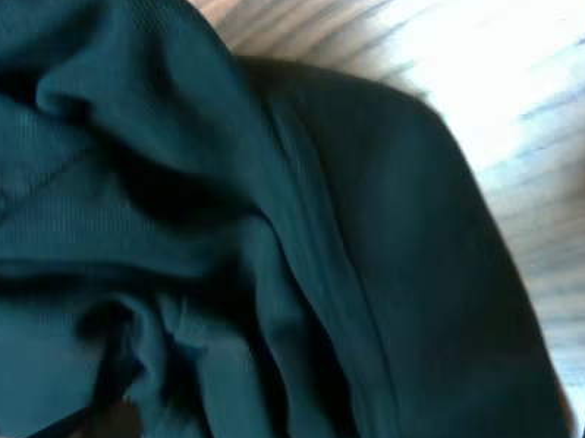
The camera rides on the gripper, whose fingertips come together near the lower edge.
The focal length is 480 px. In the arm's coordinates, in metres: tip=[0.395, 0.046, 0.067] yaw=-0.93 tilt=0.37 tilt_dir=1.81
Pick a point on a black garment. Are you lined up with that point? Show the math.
Black garment: at (339, 393)
Where the gripper would land: (431, 301)
Offset right in the picture: about -0.028 m
Offset up in the picture: about -0.033 m
Picture right, in the arm's axes = (cos(yaw), sin(yaw)) = (cos(-0.93), sin(-0.93)) = (0.598, -0.802)
Picture up, in the arm's axes = (-sin(yaw), cos(yaw)) = (0.802, 0.598)
Move = offset right * picture right + offset up * picture up = -0.028 * (0.598, -0.802) + (-0.033) * (0.802, 0.598) = (-0.043, 0.003) m
Target = tip + move = (0.395, 0.046) + (-0.043, 0.003) = (0.352, 0.049) m
Distance to move = sqrt((-0.043)^2 + 0.003^2) = 0.043 m
Lined up (within 0.02 m)? 0.043 >= 0.02, so no
